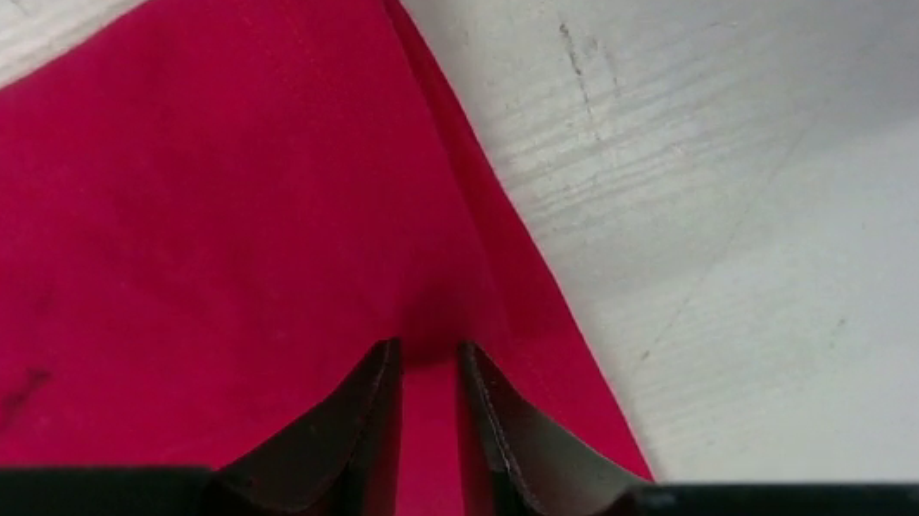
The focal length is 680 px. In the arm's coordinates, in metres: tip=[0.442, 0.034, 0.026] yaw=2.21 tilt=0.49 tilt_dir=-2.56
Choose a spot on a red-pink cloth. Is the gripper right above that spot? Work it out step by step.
Red-pink cloth: at (133, 259)
Going straight down, the gripper lands at: (426, 333)
Error right in the image ≈ -0.064 m
Error up in the image ≈ 0.020 m
Image right, in the arm's axes = (cos(yaw), sin(yaw)) = (cos(2.21), sin(2.21)) = (-0.597, 0.803)
Image up, in the arm's axes = (-sin(yaw), cos(yaw)) = (-0.803, -0.597)
Move = error right × image right + error up × image up = -0.064 × (-0.597, 0.803) + 0.020 × (-0.803, -0.597) = (0.022, -0.063) m
Goal = tip + move = (0.442, 0.034) + (0.022, -0.063) = (0.464, -0.029) m
Length of the move = √(0.022² + (-0.063)²) = 0.067 m
Lined up (within 0.02 m)? 0.067 ≥ 0.02, so no
